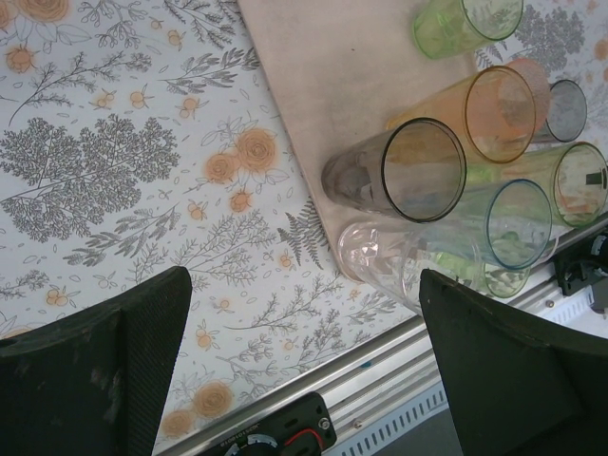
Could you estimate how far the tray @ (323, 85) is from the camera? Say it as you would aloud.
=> forty-one centimetres
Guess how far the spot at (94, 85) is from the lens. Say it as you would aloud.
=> thirty-three centimetres
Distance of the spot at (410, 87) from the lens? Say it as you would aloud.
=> forty-five centimetres
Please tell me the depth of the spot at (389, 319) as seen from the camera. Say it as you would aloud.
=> forty-six centimetres
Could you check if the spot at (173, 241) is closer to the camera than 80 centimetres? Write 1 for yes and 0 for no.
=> 1
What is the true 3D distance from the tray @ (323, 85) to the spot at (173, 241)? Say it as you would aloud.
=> twenty-three centimetres
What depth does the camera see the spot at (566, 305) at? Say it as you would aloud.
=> fifty-eight centimetres
